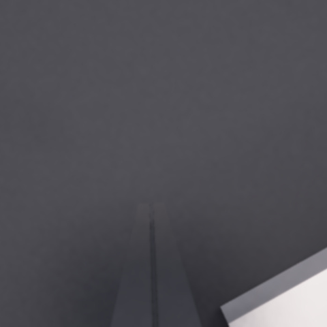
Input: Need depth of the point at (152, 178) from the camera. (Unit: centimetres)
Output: around 13.3 centimetres
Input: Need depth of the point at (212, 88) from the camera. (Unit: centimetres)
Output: around 13.8 centimetres
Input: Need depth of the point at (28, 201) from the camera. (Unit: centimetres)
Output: around 13.4 centimetres
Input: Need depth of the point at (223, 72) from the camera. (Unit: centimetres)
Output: around 13.8 centimetres
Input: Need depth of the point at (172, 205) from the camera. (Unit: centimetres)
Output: around 13.1 centimetres
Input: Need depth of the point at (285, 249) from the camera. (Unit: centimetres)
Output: around 12.6 centimetres
